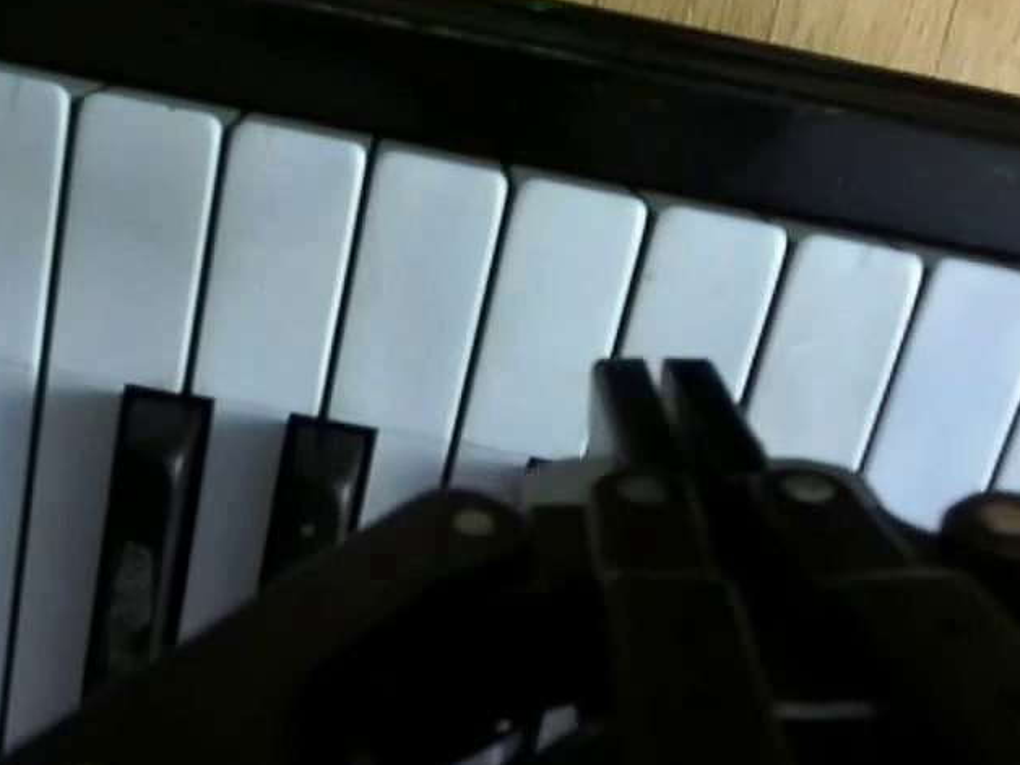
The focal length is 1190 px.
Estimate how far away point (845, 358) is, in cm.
20.4
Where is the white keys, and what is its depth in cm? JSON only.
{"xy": [423, 273], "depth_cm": 19.9}
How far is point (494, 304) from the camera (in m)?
0.20
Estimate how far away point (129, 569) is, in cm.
20.3
